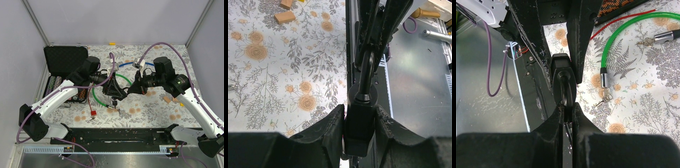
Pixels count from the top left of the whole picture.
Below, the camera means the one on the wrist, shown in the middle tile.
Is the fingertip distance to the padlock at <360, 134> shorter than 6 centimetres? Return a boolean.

True

